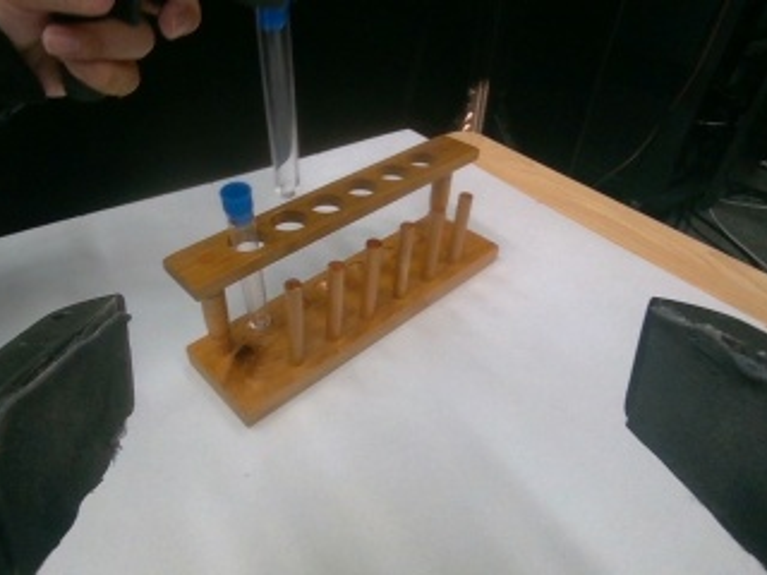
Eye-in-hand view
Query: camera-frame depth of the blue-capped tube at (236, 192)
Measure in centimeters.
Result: About 26.1 centimeters.
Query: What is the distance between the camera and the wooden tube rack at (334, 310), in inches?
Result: The depth is 12.4 inches.
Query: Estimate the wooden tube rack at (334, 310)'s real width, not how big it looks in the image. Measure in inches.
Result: Around 4.0 inches, I'd say.
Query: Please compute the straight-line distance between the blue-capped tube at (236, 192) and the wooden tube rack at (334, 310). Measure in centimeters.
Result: Around 9.5 centimeters.
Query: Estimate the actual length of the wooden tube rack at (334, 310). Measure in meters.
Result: That's around 0.208 meters.
